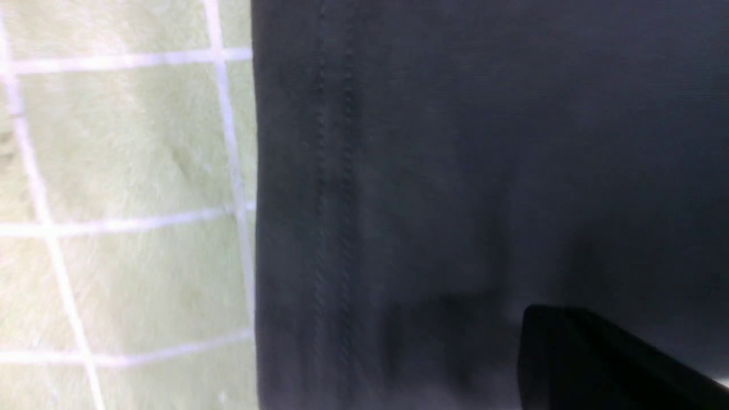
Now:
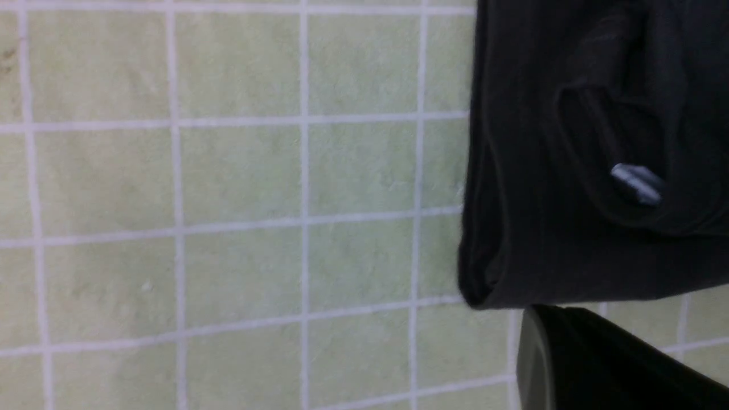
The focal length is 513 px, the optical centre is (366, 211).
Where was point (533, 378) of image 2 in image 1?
on the gripper
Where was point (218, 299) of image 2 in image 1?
out of view
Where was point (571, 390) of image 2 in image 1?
on the gripper
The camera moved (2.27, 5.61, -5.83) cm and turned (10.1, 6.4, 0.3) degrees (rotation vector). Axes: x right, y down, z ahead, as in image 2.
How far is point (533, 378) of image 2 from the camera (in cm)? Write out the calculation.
Same point in image 1: it moves with the camera, so can't triangulate
Depth ~ 10.1 cm
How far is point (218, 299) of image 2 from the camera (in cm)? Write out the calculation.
Same point in image 1: out of view, so can't triangulate
Depth ~ 20.5 cm
